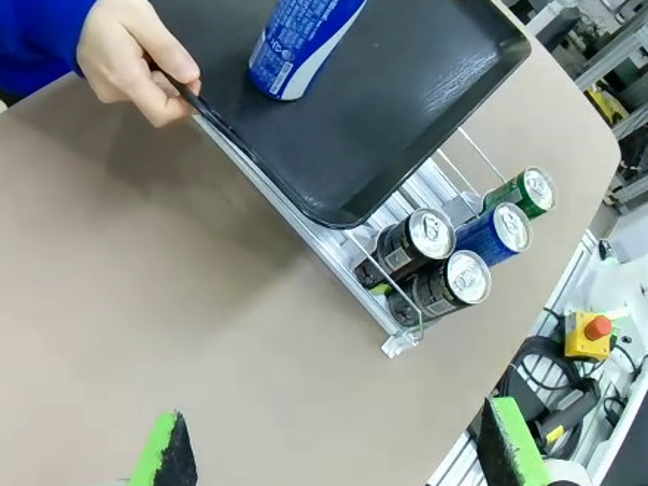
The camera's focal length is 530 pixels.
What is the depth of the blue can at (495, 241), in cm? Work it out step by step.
Physical size ≈ 5.0 cm
Opposite edges: (482, 214), (505, 259)
Size in pixels = √((505 − 482)² + (259 − 214)²) = 51 px
Depth = focal length × physical size ÷ size in pixels = 530 × 5.0 ÷ 51 = 52.0 cm
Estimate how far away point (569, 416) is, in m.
0.77
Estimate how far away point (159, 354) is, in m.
0.48
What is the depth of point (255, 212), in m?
0.56
